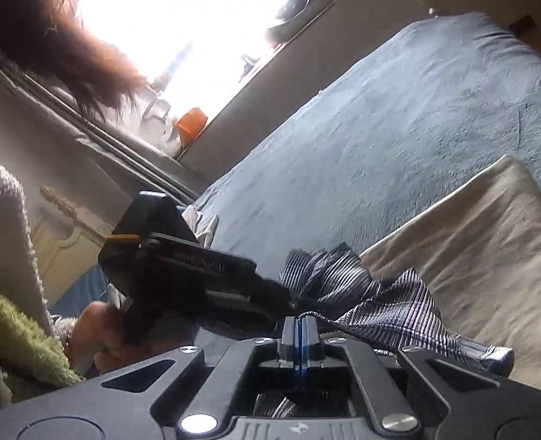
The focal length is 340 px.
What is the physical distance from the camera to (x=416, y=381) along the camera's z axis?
6.7 cm

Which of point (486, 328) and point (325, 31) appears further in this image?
point (325, 31)

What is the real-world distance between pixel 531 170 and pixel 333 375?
0.336 metres

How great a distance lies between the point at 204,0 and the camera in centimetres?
195.2

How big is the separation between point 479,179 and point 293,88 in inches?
63.65

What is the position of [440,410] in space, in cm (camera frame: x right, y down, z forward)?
(3.4, 3.9, 5.6)

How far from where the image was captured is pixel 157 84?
2.597 meters

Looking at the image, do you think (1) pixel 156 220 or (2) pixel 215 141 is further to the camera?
(2) pixel 215 141

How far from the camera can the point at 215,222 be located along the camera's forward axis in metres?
1.017

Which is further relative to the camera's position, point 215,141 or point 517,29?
point 215,141

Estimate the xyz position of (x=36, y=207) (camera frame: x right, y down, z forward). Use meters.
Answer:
(-1.443, -0.100, 1.731)

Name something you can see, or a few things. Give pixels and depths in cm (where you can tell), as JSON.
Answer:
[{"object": "bed cover", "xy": [394, 111], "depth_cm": 56.1}, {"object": "plaid garment", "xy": [394, 317]}]

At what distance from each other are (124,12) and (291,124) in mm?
2111

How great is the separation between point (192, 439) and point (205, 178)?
231.3 cm

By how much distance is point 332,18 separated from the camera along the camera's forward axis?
138.8 cm

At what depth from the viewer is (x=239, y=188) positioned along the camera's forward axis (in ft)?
3.414

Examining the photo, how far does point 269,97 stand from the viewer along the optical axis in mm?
1773

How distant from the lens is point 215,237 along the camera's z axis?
0.950 metres
